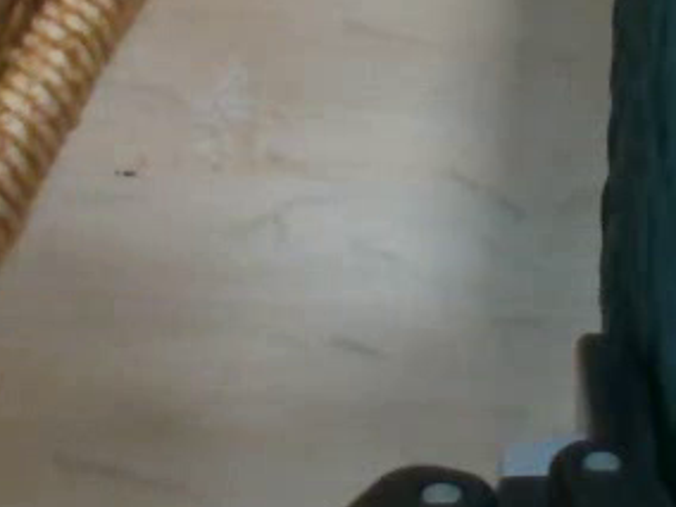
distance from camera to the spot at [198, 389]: 263 mm.
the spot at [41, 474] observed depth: 260 mm.
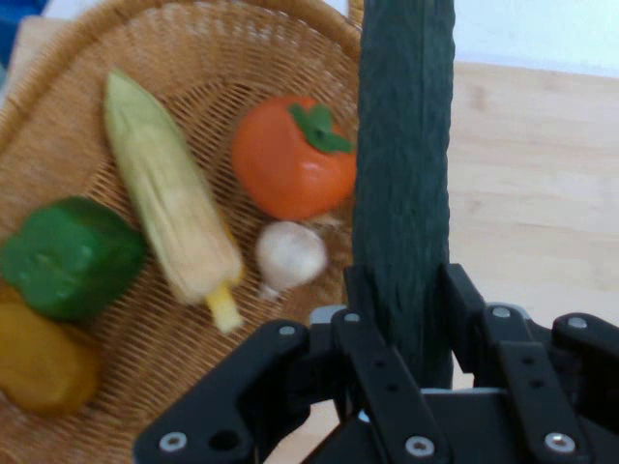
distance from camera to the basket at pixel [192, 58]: 462 mm.
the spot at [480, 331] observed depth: 148 mm.
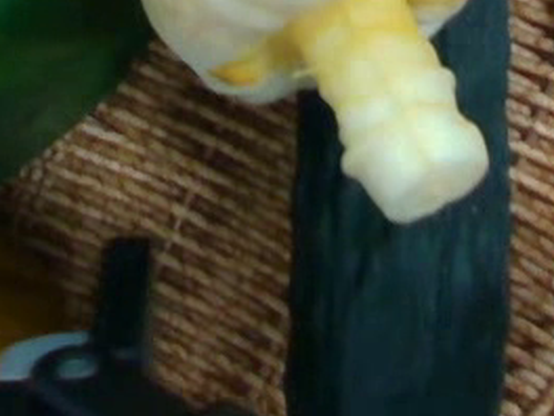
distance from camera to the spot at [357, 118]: 164 mm.
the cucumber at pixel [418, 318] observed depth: 193 mm.
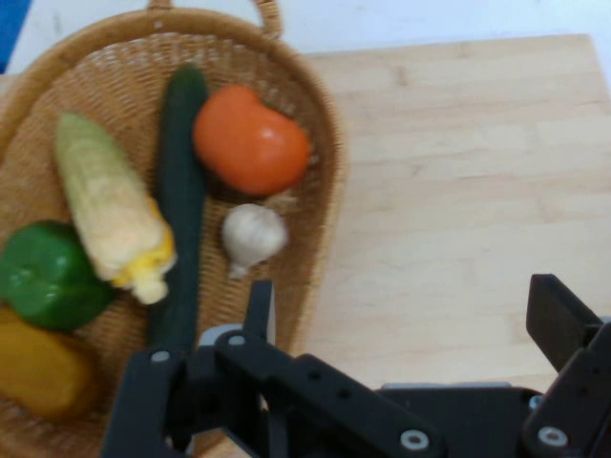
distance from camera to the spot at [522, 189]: 499 mm.
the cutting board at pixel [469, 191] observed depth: 498 mm.
